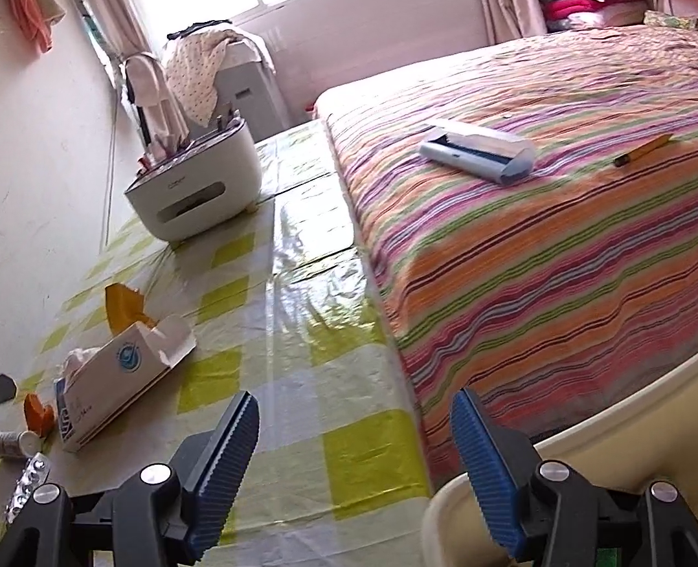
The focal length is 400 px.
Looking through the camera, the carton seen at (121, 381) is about 27.1 cm away.
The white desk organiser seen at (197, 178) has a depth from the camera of 49.9 cm.
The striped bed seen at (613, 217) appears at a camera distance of 30.2 cm.
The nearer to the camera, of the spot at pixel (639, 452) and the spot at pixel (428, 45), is the spot at pixel (639, 452).
